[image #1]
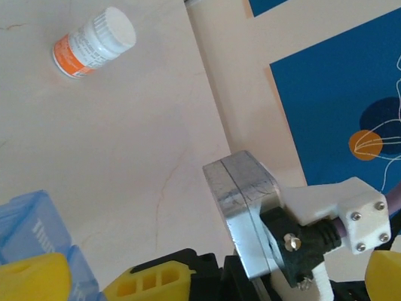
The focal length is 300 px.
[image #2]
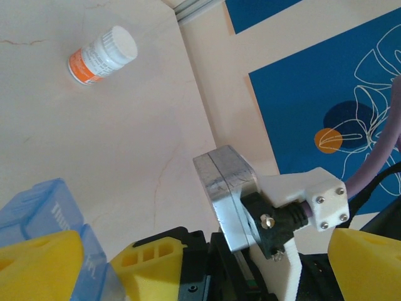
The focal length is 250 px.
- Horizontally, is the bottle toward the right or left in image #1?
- left
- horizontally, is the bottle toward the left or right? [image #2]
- left
